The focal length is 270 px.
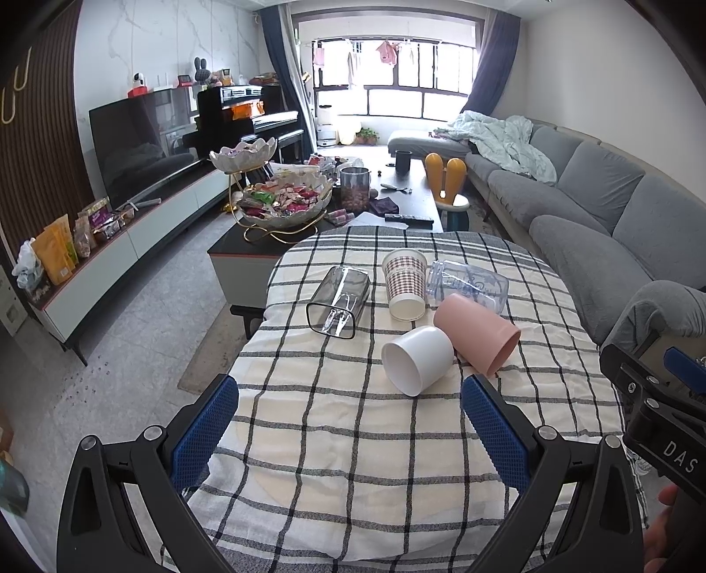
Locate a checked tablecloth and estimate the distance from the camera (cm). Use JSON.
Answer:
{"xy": [353, 440], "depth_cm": 25.9}

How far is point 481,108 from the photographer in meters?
2.309

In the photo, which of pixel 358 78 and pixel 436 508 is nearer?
pixel 436 508

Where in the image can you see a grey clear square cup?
[339,302]

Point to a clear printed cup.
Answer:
[470, 287]

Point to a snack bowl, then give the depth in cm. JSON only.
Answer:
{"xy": [287, 203], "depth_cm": 72.2}

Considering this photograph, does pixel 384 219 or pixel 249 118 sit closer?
pixel 384 219

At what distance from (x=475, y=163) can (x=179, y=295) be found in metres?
2.232

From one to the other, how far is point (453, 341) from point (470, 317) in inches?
1.49

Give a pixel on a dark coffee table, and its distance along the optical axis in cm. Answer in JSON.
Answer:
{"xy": [423, 198], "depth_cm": 99.9}

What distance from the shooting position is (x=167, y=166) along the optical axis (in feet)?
5.085

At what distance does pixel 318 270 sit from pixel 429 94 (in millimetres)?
4752

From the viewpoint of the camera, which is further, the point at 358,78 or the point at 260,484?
the point at 358,78

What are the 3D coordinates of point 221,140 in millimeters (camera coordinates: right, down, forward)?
(-1150, -1421, 1926)

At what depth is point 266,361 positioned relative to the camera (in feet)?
1.109

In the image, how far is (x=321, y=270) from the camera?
0.485 meters

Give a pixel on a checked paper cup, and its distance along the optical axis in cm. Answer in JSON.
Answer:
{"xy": [406, 289], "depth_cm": 36.5}

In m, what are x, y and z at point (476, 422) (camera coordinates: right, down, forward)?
(0.050, 0.048, 0.090)

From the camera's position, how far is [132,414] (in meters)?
0.700

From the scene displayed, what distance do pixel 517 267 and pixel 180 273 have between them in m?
1.607

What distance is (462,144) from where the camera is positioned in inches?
80.50

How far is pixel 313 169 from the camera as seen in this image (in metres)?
0.815

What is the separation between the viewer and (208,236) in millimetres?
1686
